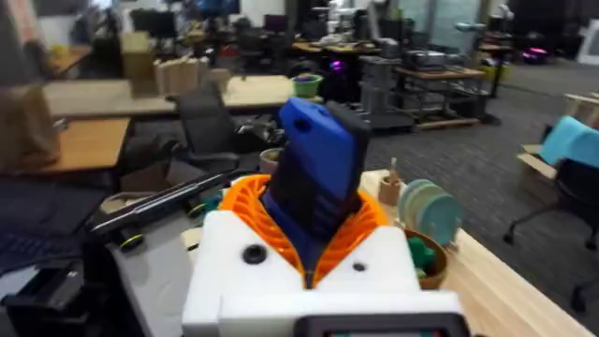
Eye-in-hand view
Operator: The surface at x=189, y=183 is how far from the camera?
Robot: About 33 cm
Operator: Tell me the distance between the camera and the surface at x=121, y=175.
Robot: About 136 cm
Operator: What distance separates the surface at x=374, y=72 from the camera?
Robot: About 425 cm
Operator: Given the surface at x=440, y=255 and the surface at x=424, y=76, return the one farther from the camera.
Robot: The surface at x=424, y=76
